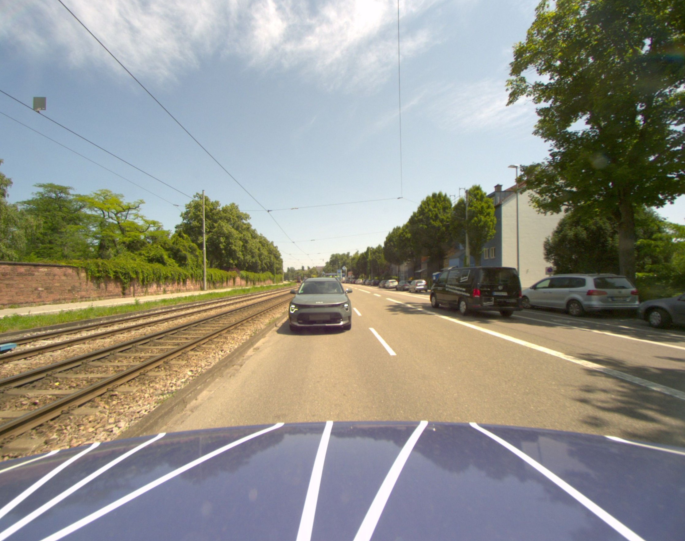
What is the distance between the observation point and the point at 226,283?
4064 centimetres

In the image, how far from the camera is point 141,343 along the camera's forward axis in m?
6.58

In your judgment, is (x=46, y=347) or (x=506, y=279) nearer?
(x=46, y=347)

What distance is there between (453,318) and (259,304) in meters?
11.9

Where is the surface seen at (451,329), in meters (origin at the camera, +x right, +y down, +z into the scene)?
(3.32, 1.81, 8.65)

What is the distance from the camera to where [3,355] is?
573cm

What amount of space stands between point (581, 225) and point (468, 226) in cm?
1062

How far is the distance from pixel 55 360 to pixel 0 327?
4112 millimetres

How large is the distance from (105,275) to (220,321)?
38.1 ft

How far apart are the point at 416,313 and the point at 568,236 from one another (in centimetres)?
1340

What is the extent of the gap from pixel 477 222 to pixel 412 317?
2086 centimetres

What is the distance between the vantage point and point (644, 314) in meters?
9.14

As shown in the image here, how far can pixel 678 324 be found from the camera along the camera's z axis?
326 inches

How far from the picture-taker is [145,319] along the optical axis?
11.2 meters

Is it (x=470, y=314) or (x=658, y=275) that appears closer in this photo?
(x=470, y=314)

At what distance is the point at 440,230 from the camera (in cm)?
3778

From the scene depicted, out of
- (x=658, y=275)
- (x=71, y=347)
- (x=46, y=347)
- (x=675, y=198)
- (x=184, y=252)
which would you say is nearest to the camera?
(x=71, y=347)

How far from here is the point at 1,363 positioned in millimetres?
5537

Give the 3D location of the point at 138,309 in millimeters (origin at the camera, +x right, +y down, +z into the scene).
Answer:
(-9605, 1839, 12606)

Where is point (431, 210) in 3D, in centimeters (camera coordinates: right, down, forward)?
(1192, -809, 3885)

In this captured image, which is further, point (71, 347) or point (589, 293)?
point (589, 293)

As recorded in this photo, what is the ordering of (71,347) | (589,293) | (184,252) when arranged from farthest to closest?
(184,252)
(589,293)
(71,347)

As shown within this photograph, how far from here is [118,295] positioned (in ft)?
59.6
